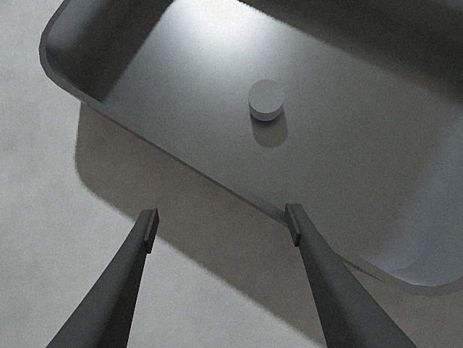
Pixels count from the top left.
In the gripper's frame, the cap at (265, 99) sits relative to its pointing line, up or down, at 1 in up.
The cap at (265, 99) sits 8 in from the camera.
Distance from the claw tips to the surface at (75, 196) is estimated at 6 in.
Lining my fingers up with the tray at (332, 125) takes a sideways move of 3 in to the right.
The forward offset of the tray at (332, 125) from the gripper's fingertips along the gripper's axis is 3 in.
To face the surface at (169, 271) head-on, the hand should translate 2 in to the left and 3 in down.
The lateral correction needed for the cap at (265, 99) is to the right.
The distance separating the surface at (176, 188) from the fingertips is 4 in.
